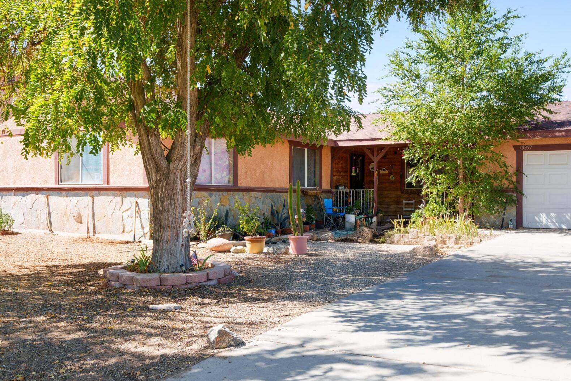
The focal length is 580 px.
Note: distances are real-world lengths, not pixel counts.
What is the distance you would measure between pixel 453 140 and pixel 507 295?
7.97 meters

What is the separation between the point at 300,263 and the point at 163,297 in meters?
3.12

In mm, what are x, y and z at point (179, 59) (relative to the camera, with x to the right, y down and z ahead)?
(-1236, -1569, 7185)

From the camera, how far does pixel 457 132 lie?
13.3m

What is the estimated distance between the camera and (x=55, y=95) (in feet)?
19.8

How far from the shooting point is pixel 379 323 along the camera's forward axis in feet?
17.4

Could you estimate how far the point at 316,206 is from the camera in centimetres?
1618

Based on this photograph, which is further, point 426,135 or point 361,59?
point 426,135

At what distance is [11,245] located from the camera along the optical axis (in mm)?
12279

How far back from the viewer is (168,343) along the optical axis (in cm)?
487

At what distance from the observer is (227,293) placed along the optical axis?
6.98 meters

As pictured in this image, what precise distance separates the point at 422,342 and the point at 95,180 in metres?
10.7

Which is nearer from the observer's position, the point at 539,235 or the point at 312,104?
the point at 312,104

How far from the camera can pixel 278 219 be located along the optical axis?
577 inches

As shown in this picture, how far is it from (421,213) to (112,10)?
9729 millimetres

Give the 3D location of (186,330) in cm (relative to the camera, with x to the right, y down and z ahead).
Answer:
(-86, 125, 529)

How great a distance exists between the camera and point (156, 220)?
24.9 ft

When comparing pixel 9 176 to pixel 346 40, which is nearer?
pixel 346 40

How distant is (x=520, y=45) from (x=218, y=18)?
9224 mm

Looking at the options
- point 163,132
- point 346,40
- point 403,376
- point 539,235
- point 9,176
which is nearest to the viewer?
point 403,376

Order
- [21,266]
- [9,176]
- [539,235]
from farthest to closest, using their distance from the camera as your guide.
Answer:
[9,176], [539,235], [21,266]

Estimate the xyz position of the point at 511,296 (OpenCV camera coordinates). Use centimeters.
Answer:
(257, 120, 622)

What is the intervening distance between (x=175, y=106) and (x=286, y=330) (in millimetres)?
3132
